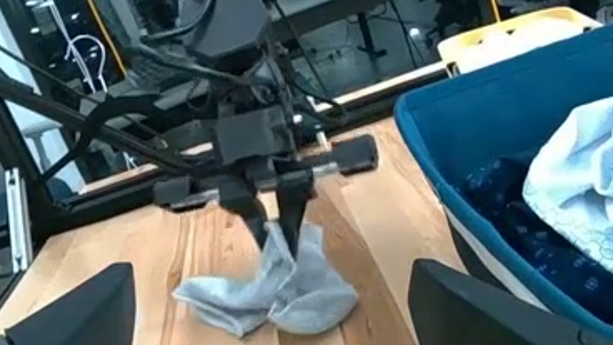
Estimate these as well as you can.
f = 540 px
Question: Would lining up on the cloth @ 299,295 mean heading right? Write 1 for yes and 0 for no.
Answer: 1

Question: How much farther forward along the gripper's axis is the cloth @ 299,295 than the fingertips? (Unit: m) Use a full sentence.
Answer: Projected onto the approach axis, the distance from the fingertips to the cloth @ 299,295 comes to 0.253 m.

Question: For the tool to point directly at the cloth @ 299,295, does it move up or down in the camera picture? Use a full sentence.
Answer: In the gripper's camera frame, the direction toward the cloth @ 299,295 is down.

